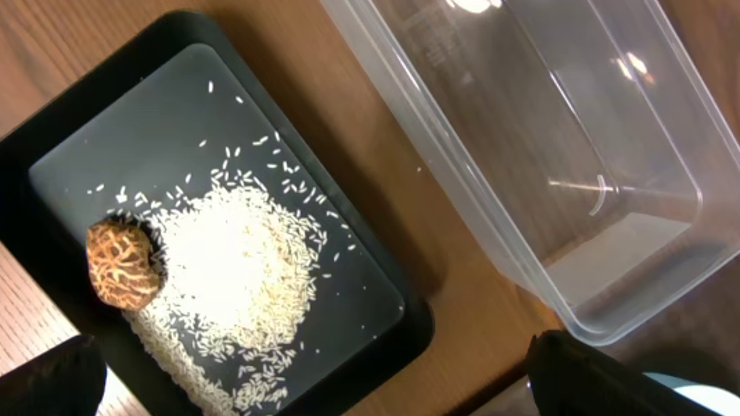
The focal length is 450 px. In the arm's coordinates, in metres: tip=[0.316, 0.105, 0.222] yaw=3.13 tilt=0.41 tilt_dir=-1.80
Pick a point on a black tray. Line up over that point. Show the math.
Black tray: at (69, 153)
Spot straight below the gripper: (286, 227)
Offset right in the image ≈ -0.151 m
Offset up in the image ≈ 0.051 m
Image right, in the arm's axes = (cos(yaw), sin(yaw)) = (cos(3.13), sin(3.13)) = (-1.000, 0.012)
Image up, in the arm's axes = (-sin(yaw), cos(yaw)) = (-0.012, -1.000)
Move = offset right × image right + offset up × image up = -0.151 × (-1.000, 0.012) + 0.051 × (-0.012, -1.000) = (0.150, -0.053) m
New position = tip + move = (0.316, 0.105) + (0.150, -0.053) = (0.466, 0.052) m
Distance to move = √(0.150² + (-0.053)²) = 0.159 m
Lined up before moving (within 0.02 m)? 0.159 ≥ 0.02, so no
